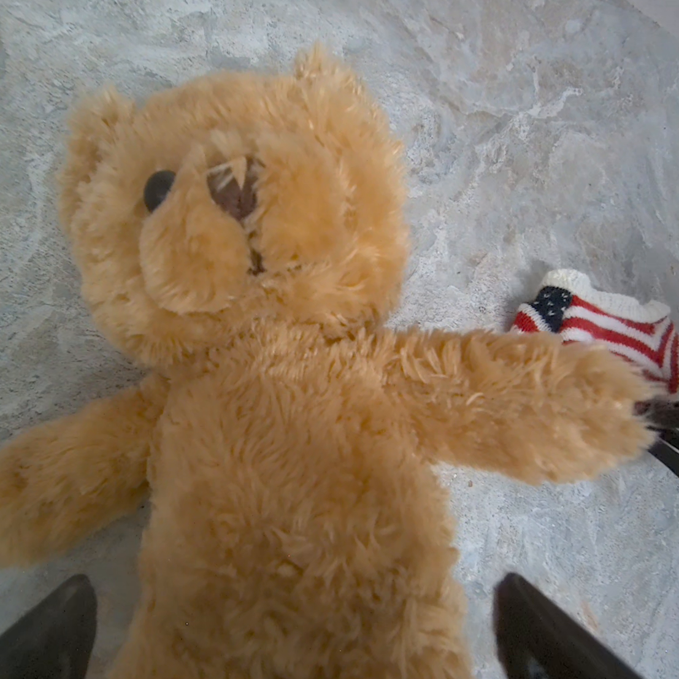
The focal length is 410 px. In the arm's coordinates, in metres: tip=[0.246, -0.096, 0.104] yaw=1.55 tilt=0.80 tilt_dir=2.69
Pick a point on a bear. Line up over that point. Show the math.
Bear: pixel (283, 414)
Spot straight below the gripper: (270, 585)
Gap right in the picture ≈ 0.005 m
Gap up in the picture ≈ 0.041 m
Picture right, in the arm's axes = (cos(yaw), sin(yaw)) = (cos(1.55), sin(1.55)) = (0.021, 1.000)
Picture up, in the arm's axes = (-sin(yaw), cos(yaw)) = (-1.000, 0.021)
Move = gap right × picture right + gap up × picture up = 0.005 × (0.021, 1.000) + 0.041 × (-1.000, 0.021) = (-0.041, 0.006) m
Target = tip + move = (0.246, -0.096) + (-0.041, 0.006) = (0.205, -0.090) m
Length of the move = √((-0.041)² + 0.006²) = 0.041 m
Lined up to begin with (within 0.02 m)? 0.041 ≥ 0.02, so no
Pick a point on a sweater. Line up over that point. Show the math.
Sweater: pixel (608, 331)
Spot straight below the gripper: (270, 585)
Gap right in the picture ≈ 0.289 m
Gap up in the picture ≈ 0.116 m
Picture right, in the arm's axes = (cos(yaw), sin(yaw)) = (cos(1.55), sin(1.55)) = (0.021, 1.000)
Picture up, in the arm's axes = (-sin(yaw), cos(yaw)) = (-1.000, 0.021)
Move = gap right × picture right + gap up × picture up = 0.289 × (0.021, 1.000) + 0.116 × (-1.000, 0.021) = (-0.110, 0.291) m
Target = tip + move = (0.246, -0.096) + (-0.110, 0.291) = (0.136, 0.195) m
Length of the move = √((-0.110)² + 0.291²) = 0.311 m
Lined up to begin with (within 0.02 m)? 0.311 ≥ 0.02, so no
